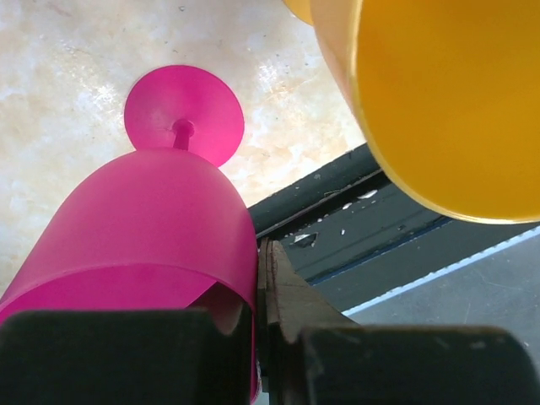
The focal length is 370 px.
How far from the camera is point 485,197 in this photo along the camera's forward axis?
77 millimetres

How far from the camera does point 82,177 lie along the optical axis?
248mm

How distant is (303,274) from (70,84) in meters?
0.23

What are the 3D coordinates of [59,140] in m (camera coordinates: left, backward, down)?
(0.136, -0.230, -0.040)

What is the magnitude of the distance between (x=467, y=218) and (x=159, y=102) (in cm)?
18.9

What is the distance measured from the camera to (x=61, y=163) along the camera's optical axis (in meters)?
0.24

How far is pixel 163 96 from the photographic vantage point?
0.22 m

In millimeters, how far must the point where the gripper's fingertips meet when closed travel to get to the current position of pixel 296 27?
131

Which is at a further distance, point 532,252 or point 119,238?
point 532,252

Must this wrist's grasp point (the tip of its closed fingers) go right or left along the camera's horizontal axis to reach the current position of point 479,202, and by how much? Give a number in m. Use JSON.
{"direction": "right", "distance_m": 0.047}

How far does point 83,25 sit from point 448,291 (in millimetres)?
368

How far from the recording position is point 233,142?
0.776 ft

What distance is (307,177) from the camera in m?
0.27

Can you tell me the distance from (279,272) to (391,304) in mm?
290

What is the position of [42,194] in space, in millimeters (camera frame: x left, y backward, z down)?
(161, -253, -6)

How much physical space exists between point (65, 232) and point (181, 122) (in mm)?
142

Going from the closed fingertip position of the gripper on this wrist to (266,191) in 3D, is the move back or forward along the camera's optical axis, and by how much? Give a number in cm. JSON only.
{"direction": "forward", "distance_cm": 12.2}

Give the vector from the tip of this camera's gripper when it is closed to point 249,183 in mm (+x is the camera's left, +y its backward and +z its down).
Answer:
(12, -116, -33)

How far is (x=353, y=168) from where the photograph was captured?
273mm

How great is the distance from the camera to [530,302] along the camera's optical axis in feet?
1.25

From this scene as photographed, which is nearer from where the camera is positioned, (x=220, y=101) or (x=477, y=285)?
(x=220, y=101)

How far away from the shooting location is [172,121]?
0.734 ft

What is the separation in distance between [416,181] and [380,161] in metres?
0.01

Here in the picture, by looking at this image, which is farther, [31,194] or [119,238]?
[31,194]

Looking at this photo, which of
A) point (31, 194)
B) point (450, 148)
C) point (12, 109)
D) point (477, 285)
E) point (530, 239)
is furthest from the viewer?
point (477, 285)

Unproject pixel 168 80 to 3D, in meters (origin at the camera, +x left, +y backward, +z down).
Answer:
(0.060, -0.212, -0.071)

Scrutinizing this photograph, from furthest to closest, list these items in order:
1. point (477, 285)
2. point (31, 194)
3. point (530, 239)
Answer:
point (477, 285)
point (530, 239)
point (31, 194)
